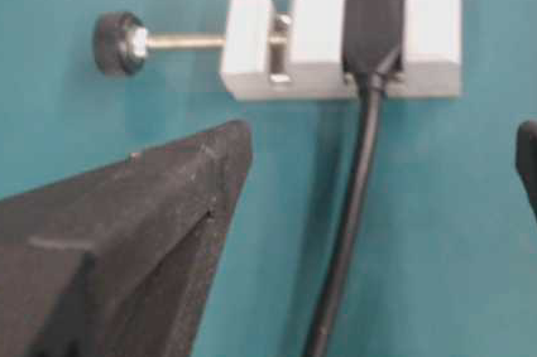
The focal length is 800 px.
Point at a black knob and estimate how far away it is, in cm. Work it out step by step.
Position in the image: (116, 61)
Edges: (116, 13), (118, 76)
Apparent size = sqrt((118 - 116)**2 + (76 - 13)**2) = 63 px
True size ~ 1.9 cm
Distance = focal length * true size / apparent size = 800 * 1.9 / 63 = 24.1 cm
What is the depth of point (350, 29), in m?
0.217
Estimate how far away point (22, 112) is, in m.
0.248
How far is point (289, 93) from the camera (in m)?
0.229
